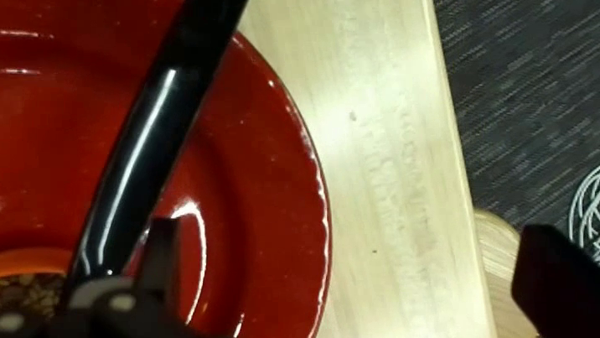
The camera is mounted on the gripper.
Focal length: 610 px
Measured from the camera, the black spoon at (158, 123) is 7.4 inches away.
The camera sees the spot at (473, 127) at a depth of 63.0 inches.
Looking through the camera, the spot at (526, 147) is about 66.2 inches away.
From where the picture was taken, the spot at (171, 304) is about 5.0 inches away.
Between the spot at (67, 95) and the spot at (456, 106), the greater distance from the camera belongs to the spot at (456, 106).
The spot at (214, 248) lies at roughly 10.7 inches from the camera.
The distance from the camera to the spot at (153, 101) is 7.4 inches.
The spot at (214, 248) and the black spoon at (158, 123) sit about 3.8 inches from each other.
